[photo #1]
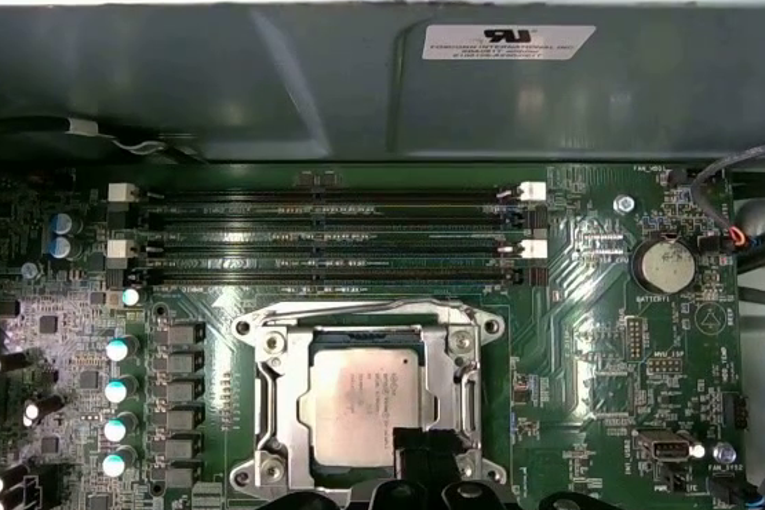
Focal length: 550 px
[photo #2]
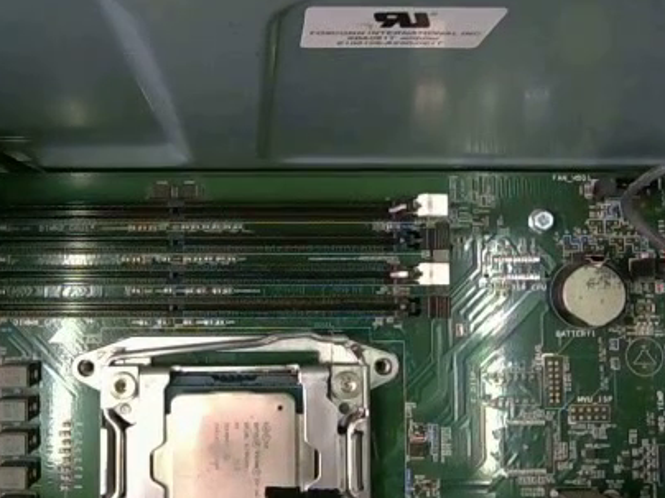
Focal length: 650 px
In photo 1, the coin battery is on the right.
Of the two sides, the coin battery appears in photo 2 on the right.
